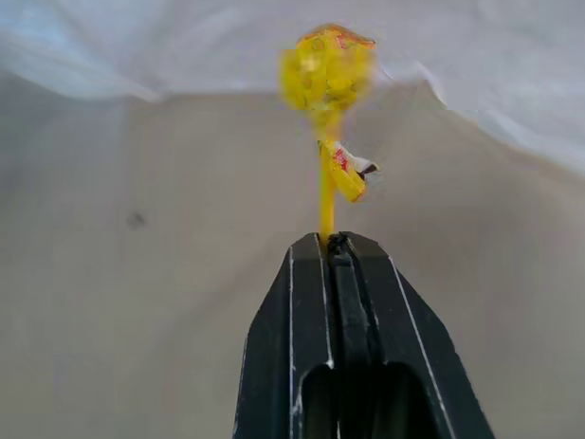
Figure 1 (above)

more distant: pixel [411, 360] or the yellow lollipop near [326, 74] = yellow lollipop near [326, 74]
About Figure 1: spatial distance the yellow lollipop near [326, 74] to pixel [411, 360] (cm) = 8
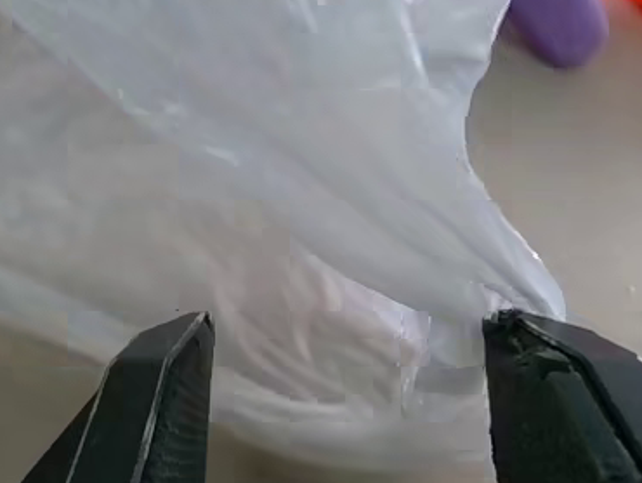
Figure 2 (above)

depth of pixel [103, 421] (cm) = 7
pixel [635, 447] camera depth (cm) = 6
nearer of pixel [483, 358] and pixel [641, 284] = pixel [483, 358]
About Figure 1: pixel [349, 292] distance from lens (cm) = 7
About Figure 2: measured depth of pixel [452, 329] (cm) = 10
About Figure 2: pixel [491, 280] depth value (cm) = 11
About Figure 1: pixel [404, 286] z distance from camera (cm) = 7
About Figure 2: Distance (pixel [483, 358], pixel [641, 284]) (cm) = 7
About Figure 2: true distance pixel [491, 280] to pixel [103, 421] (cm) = 7
